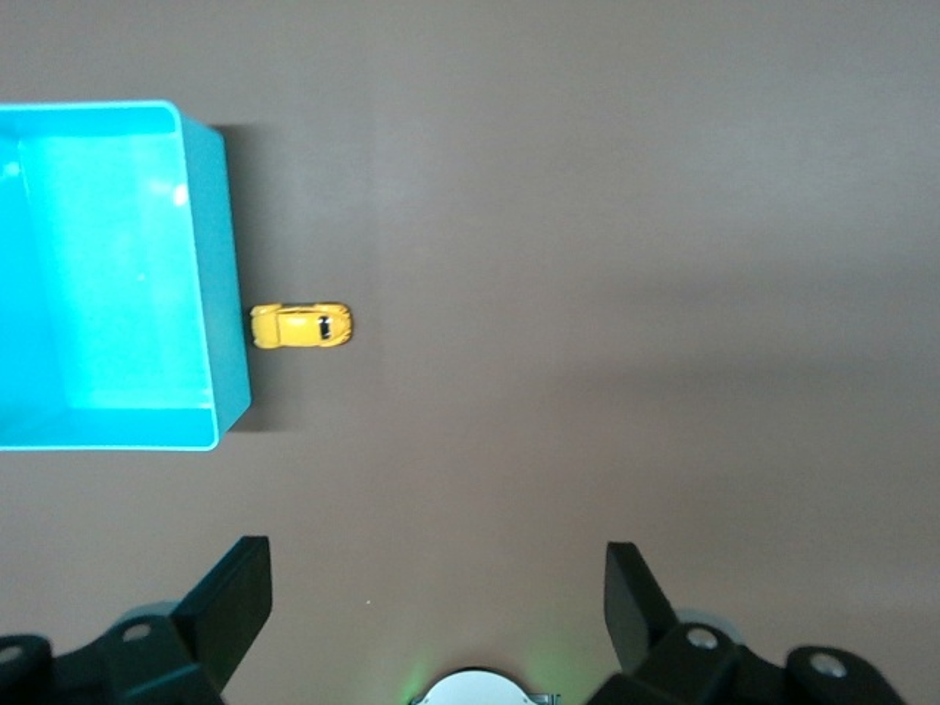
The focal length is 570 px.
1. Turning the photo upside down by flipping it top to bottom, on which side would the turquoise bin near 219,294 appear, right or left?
left
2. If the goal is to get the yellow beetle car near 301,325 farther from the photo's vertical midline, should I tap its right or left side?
right
